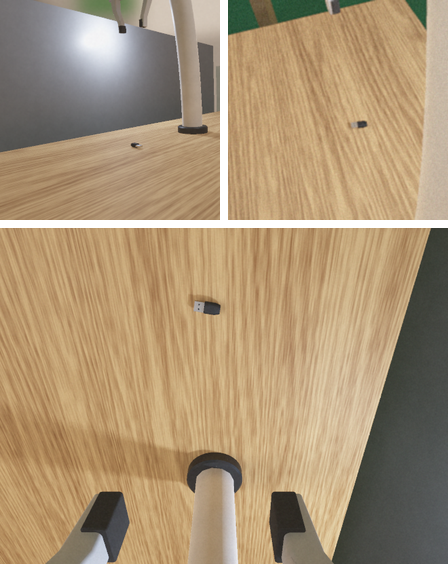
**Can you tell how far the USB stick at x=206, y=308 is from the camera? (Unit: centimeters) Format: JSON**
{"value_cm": 33.9}

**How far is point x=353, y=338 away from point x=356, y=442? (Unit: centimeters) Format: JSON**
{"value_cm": 17.5}

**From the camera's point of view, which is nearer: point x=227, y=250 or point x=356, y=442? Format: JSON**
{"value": "point x=227, y=250"}

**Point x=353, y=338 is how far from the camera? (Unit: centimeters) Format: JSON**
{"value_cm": 37.1}

